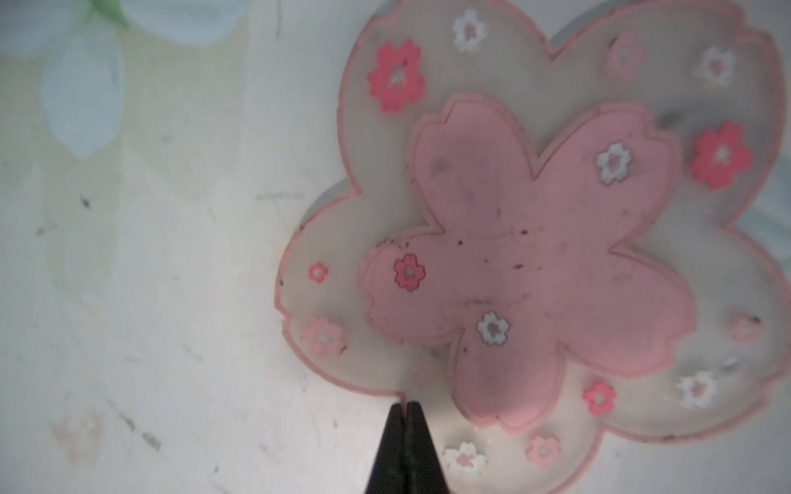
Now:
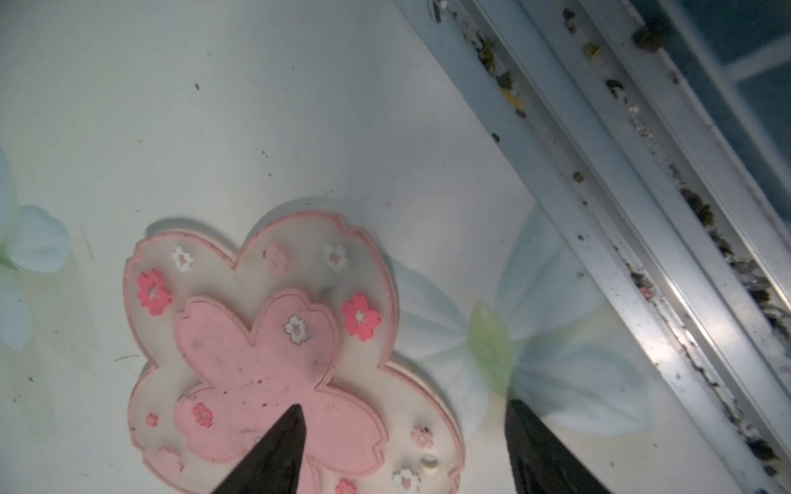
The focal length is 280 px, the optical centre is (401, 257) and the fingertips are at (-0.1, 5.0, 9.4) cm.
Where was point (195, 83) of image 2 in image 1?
out of view
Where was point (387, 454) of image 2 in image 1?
[679, 350]
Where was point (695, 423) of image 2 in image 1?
out of view
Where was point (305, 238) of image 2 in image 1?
[681, 33]
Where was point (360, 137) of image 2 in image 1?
out of view
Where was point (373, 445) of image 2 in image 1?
[669, 335]
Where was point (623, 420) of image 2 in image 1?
out of view
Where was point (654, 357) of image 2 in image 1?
out of view
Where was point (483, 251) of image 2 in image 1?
out of view
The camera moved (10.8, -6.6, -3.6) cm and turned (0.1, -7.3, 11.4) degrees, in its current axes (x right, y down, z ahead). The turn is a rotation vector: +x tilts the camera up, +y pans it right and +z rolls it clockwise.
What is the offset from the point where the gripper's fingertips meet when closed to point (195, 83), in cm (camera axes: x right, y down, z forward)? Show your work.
Match in image 1: out of view, so can't triangulate
Estimated depth ~ 10.2 cm
Right of the camera ~ -7.6 cm
Down from the camera ~ -6.0 cm
Offset = (right, down, depth) - fingertips = (-7.6, -6.0, 10.2) - (-0.1, 5.0, 9.4) = (-7.5, -11.0, 0.8) cm
Between the fingers? no
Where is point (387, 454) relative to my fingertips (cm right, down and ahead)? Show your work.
Match in image 1: (679, 350)
Lens distortion: small
With the camera's turn undone = (679, 350) rotated by (-0.1, 7.3, -11.4) degrees = (777, 296)
Parallax in x = 777 - 387 = 390 px
Pixels from centre = 777 - 401 = 376 px
Depth = (focal length * move right - pixels from centre * move ahead) / parallax = (280 * 10.8 - 376 * (-3.6)) / 390 = (3024 - (-1353.6)) / 390 = 4377.6 / 390 = 11.2 cm
Right of the camera ~ -0.6 cm
Down from the camera ~ 7.4 cm
Offset = (right, down, depth) - fingertips = (-0.6, 7.4, 11.2) - (-0.1, 5.0, 9.4) = (-0.5, 2.4, 1.8) cm
Between the fingers? no
